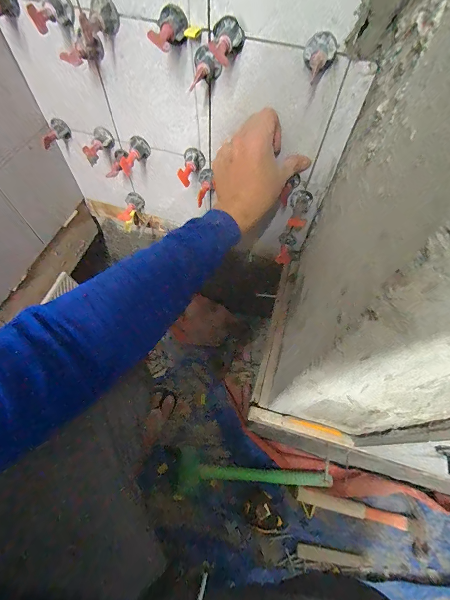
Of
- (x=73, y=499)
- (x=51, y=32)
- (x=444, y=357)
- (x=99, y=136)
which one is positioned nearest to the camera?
(x=444, y=357)

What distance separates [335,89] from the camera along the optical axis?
30.9 centimetres

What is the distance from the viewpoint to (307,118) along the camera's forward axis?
34.3 cm

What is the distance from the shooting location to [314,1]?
0.260 metres

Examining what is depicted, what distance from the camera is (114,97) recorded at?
0.397 m

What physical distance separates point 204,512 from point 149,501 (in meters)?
0.129

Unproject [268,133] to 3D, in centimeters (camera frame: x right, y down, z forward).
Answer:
(5.0, -19.3, 32.4)

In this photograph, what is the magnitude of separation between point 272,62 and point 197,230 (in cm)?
20.0

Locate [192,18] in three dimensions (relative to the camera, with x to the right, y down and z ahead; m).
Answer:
(-0.034, -0.293, 0.292)

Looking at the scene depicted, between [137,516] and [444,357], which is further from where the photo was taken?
[137,516]

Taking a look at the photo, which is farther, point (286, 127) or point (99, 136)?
point (99, 136)

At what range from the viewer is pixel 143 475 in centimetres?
67.6

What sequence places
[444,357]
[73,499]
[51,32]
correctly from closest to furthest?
[444,357] → [51,32] → [73,499]

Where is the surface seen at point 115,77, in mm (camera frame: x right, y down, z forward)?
(-146, -296, 373)

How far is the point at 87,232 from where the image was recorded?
2.058ft

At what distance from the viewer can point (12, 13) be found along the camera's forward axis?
0.338 meters

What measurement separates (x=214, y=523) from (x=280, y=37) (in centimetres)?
85.0

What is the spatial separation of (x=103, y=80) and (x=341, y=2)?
29.8cm

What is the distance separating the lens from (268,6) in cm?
27.2

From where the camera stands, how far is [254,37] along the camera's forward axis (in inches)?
11.46

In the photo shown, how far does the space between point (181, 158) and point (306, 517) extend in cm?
80.2

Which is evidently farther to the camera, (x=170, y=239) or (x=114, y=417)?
(x=114, y=417)

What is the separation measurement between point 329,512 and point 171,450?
1.321 ft
